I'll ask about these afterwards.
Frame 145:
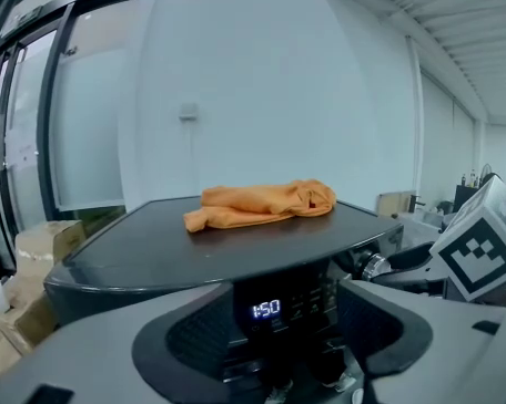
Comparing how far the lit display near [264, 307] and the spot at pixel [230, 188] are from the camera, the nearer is the lit display near [264, 307].
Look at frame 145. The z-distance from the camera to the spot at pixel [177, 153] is 83.8 centimetres.
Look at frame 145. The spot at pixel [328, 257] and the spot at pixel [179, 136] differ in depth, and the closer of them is the spot at pixel [328, 257].
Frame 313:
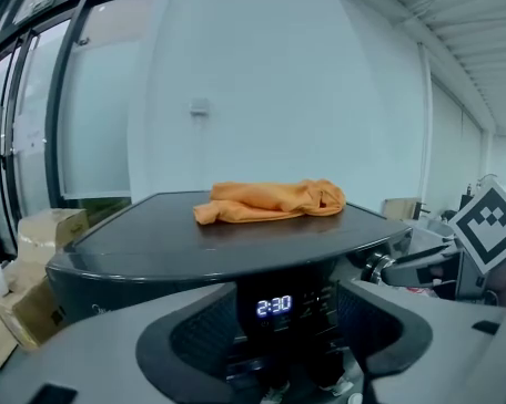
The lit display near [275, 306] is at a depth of 17.2 centimetres.
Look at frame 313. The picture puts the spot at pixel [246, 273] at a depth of 16.0 centimetres.
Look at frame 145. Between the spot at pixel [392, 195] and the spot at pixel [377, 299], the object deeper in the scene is the spot at pixel [392, 195].
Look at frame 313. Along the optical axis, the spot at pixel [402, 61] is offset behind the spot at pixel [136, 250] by 61.8 centimetres.
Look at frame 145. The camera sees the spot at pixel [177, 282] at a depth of 16.3 centimetres.
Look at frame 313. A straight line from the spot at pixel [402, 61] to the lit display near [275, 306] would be 192.6 centimetres long.
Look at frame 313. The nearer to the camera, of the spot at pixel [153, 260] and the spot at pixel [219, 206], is the spot at pixel [153, 260].
